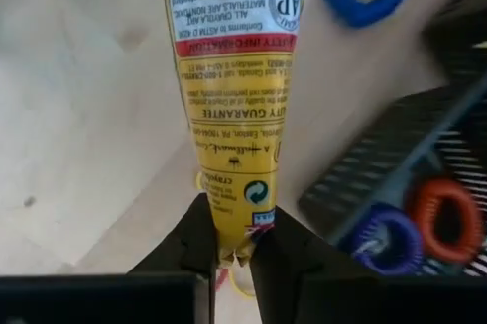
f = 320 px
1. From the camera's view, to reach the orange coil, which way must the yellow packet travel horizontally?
Right.
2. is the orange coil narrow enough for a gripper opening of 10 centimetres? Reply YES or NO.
YES.
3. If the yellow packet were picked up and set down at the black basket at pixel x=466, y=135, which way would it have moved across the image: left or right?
Right.
